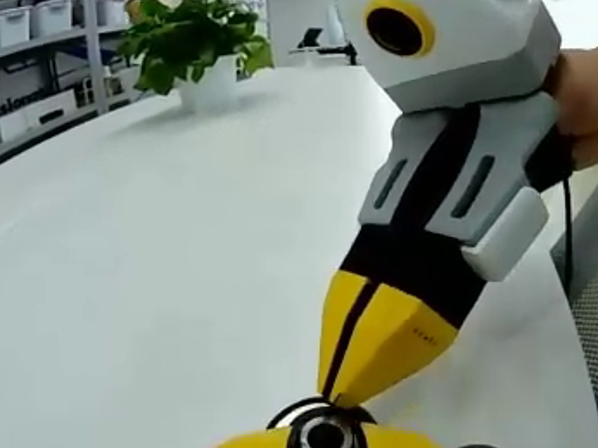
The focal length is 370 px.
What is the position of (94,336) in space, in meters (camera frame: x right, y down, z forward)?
(-0.133, 0.067, 0.200)

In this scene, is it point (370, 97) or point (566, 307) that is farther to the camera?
point (370, 97)

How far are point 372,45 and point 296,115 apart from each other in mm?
572

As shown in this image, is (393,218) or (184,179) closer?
(393,218)

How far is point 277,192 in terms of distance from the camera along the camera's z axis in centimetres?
35.8

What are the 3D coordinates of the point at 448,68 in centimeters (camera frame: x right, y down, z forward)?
(5.3, -5.9, 11.9)

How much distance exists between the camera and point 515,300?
0.194m

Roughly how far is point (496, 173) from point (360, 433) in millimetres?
94

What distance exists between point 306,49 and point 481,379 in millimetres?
2052

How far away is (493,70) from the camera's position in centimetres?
10.7

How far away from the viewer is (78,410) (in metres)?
0.149

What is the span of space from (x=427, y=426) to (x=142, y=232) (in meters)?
0.281

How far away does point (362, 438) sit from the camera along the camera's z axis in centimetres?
9.5

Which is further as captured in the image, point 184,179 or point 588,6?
point 588,6

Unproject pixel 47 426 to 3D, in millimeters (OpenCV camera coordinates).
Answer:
(-139, 101, 139)

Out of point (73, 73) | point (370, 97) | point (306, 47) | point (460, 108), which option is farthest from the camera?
point (73, 73)

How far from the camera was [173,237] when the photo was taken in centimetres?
30.0

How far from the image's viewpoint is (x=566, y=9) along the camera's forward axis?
338.9 centimetres

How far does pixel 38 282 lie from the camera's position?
26.0 centimetres

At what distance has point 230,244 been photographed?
279 mm

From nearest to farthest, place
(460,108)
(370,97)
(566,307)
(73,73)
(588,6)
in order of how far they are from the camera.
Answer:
(460,108)
(566,307)
(370,97)
(73,73)
(588,6)

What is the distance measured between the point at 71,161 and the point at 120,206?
37.0 cm

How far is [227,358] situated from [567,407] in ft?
0.575
